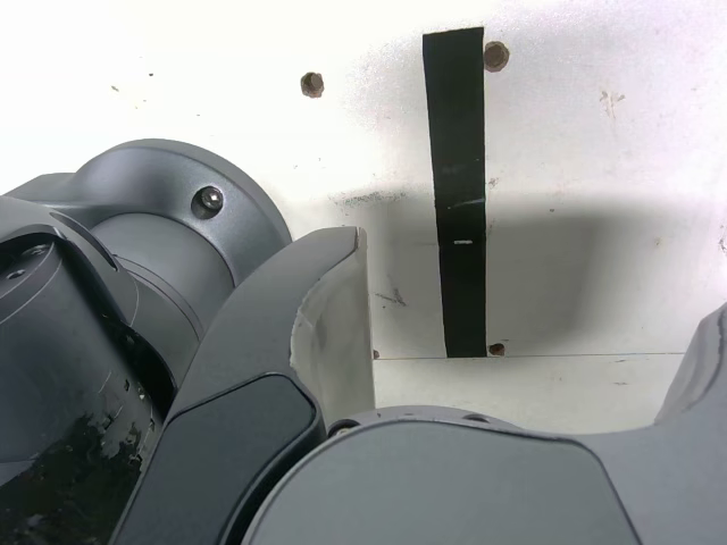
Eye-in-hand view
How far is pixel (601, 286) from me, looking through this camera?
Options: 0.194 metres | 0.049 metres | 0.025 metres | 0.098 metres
0.194 metres
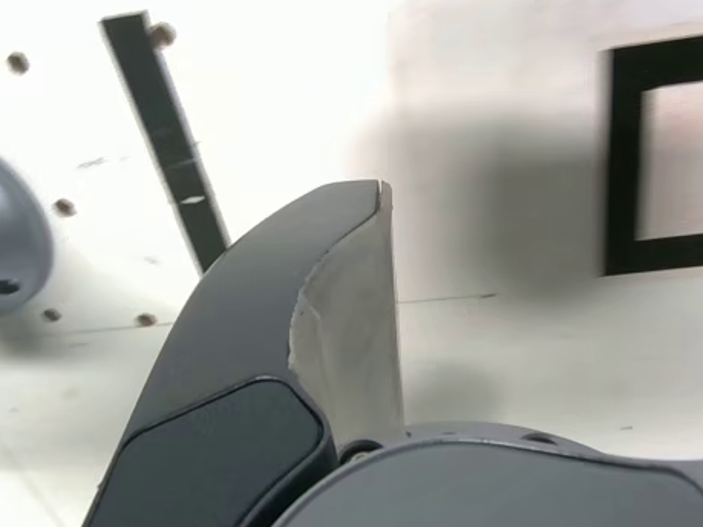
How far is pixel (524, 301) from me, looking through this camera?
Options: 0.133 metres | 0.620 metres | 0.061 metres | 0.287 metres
0.287 metres
